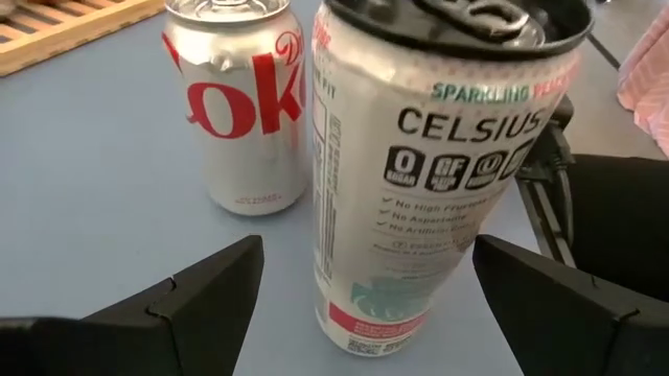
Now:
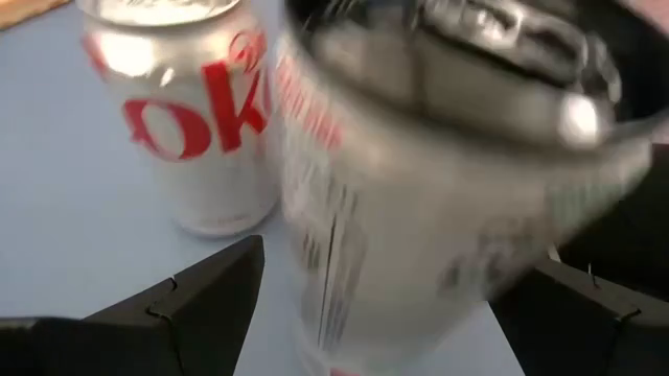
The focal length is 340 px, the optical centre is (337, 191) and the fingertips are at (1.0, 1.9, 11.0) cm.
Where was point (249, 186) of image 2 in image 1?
[282, 169]
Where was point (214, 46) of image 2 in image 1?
[264, 42]
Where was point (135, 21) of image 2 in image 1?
[205, 19]
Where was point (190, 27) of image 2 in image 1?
[246, 26]
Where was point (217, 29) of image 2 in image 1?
[267, 29]
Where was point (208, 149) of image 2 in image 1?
[251, 131]
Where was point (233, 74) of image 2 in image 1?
[277, 65]
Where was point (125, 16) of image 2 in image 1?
[199, 16]
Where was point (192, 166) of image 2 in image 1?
[236, 144]
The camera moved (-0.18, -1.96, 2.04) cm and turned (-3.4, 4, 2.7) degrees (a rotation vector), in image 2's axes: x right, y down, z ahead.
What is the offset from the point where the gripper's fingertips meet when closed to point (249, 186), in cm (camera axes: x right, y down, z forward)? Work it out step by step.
In image 1: (282, 169)
Lens distortion: small
With the camera's turn undone = (282, 169) rotated by (3.4, -4, -2.7) degrees = (255, 151)
Parallax in y = 151 − 186 = -35 px
Pixels from centre = 151 − 191 = -40 px
Depth = (focal length × move down − pixels from centre × move ahead) / parallax = (340 × (-1.96) − (-40) × 2.04) / (-35) = (-666.4 − (-81.6)) / (-35) = -584.8 / (-35) = 16.7 cm
Right of the camera = (x − centre x) × depth / focal length = (249 − 337) × 16.7 / 340 = -4.3 cm
Down from the camera = (y − centre y) × depth / focal length = (186 − 191) × 16.7 / 340 = -0.2 cm
From the fingertips = (right, down, depth) − fingertips = (-4.3, -0.2, 16.7) − (1.0, 1.9, 11.0) = (-5.3, -2.1, 5.7) cm
Between the fingers? no
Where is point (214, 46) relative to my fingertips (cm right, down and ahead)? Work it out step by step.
In image 1: (264, 42)
Lens distortion: small
With the camera's turn undone = (264, 42) rotated by (3.4, -4, -2.7) degrees = (228, 19)
Parallax in y = 19 − 46 = -27 px
Pixels from centre = 19 − 191 = -172 px
Depth = (focal length × move down − pixels from centre × move ahead) / parallax = (340 × (-1.96) − (-172) × 2.04) / (-27) = (-666.4 − (-350.88)) / (-27) = -315.52 / (-27) = 11.7 cm
Right of the camera = (x − centre x) × depth / focal length = (214 − 337) × 11.7 / 340 = -4.2 cm
Down from the camera = (y − centre y) × depth / focal length = (46 − 191) × 11.7 / 340 = -5.0 cm
From the fingertips = (right, down, depth) − fingertips = (-4.2, -5.0, 11.7) − (1.0, 1.9, 11.0) = (-5.2, -6.9, 0.7) cm
Between the fingers? no
